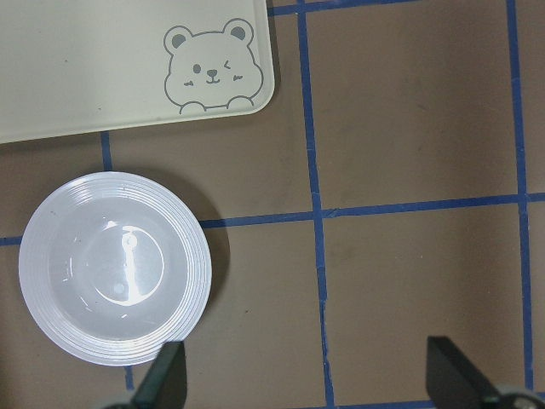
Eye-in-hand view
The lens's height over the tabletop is 47.2 cm.
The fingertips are 31.7 cm off the tabletop.
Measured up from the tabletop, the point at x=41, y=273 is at 3.0 cm.
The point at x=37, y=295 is 3.3 cm above the tabletop.
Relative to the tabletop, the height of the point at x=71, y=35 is 0.0 cm.
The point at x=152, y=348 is 2.4 cm above the tabletop.
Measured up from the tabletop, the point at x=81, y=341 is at 3.0 cm.
